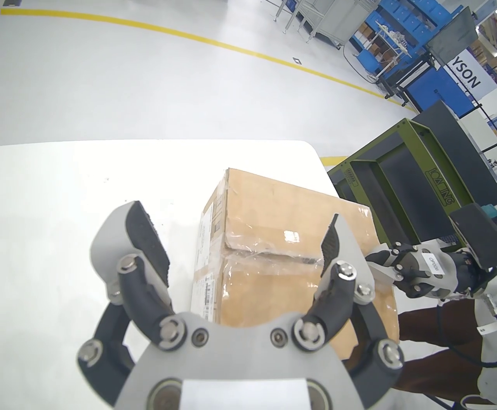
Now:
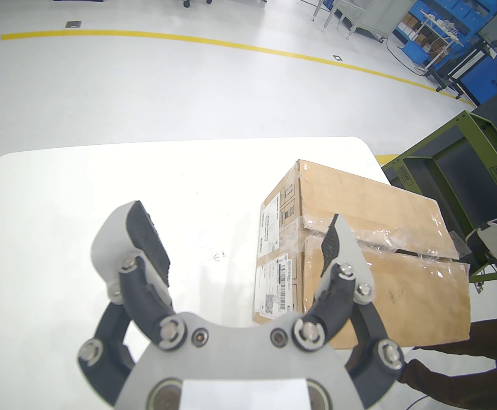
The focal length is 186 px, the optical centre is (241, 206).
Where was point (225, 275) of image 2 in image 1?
hidden
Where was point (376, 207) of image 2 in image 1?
[307, 218]
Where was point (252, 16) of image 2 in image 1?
[215, 10]
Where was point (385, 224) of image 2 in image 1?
[315, 236]
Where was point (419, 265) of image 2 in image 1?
hidden
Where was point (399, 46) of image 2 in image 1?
[354, 54]
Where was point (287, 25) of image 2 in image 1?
[249, 22]
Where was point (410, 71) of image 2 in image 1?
[362, 78]
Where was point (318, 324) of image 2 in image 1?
on the gripper
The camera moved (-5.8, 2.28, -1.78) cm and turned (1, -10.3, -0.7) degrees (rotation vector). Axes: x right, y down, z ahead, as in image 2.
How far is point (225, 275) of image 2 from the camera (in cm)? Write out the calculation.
In image 1: hidden, so can't triangulate
Depth by eye ~ 34.6 cm
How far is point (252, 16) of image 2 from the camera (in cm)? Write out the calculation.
In image 1: (215, 10)
Lens distortion: too large to triangulate
Depth by eye ~ 220.8 cm
